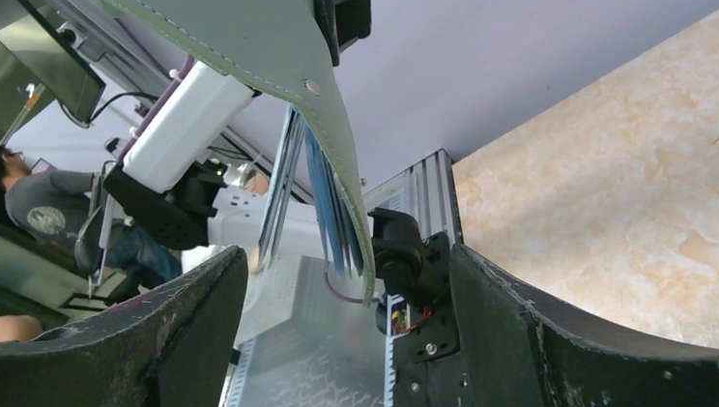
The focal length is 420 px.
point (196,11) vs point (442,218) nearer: point (196,11)
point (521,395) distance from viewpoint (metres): 0.087
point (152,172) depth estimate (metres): 0.440
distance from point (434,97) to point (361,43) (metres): 0.157
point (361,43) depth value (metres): 0.680
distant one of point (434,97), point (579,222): point (434,97)
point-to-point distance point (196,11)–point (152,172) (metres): 0.376
